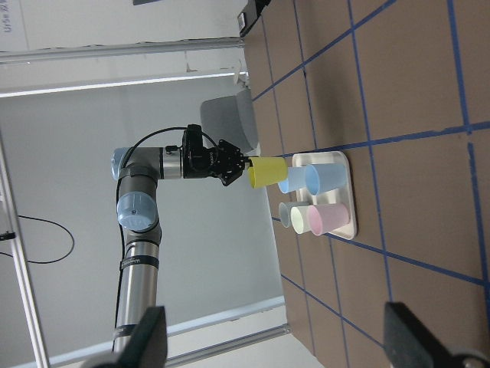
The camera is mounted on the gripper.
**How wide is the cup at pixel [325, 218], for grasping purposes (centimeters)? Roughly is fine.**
6

